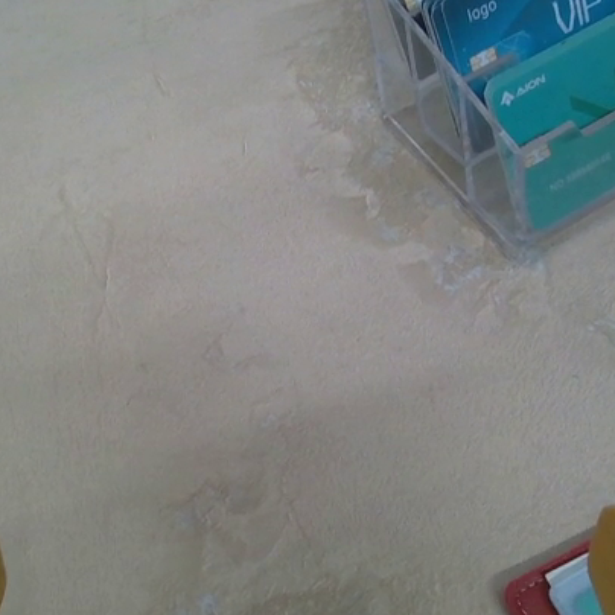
Suppose a camera move to centre the stand at <443, 130> is too large. Which side of centre will the stand at <443, 130> end up on, left or right? Answer: left
For the part of the stand at <443, 130> to be kept by the crop, which half of the frame should be trimmed off, left or right? Answer: left
